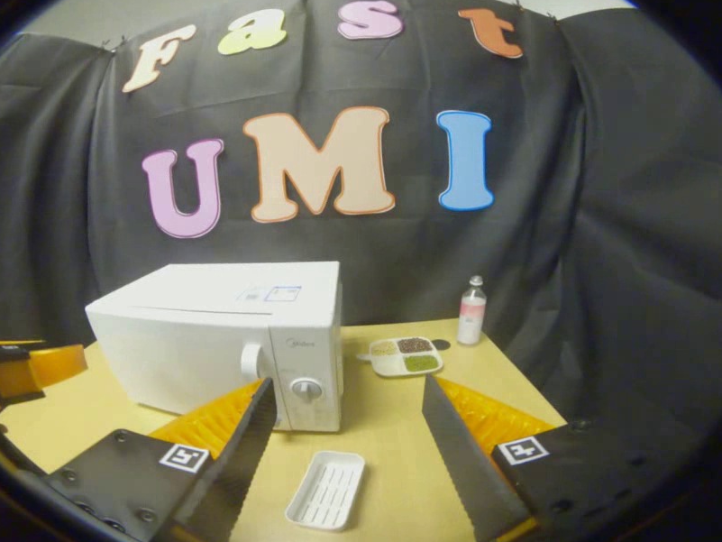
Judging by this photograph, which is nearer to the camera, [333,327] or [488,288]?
[333,327]

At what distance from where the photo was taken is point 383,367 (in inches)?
22.77

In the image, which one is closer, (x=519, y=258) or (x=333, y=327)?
(x=333, y=327)

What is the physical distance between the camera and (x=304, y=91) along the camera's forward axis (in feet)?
1.896

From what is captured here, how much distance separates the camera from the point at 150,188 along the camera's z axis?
0.636 m

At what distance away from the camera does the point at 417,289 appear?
75.5 cm

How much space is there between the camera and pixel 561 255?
0.716 m

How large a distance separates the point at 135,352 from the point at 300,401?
27.3 centimetres

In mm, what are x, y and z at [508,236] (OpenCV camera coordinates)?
(400, -101, 701)

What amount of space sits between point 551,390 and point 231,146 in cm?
128.4

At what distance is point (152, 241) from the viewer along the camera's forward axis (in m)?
0.687

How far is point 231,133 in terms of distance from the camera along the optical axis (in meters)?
0.606

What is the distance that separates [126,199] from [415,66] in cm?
94.0

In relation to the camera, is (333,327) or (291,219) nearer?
(333,327)

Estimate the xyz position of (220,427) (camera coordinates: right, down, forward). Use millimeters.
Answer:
(-53, 69, 86)

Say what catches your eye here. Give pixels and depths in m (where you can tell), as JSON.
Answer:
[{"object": "microwave", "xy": [200, 345], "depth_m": 0.327}, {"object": "small bottle", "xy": [471, 311], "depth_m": 0.610}, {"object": "empty white ridged tray", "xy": [325, 489]}]

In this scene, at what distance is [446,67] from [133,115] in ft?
3.051

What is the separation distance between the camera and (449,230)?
70.6 centimetres
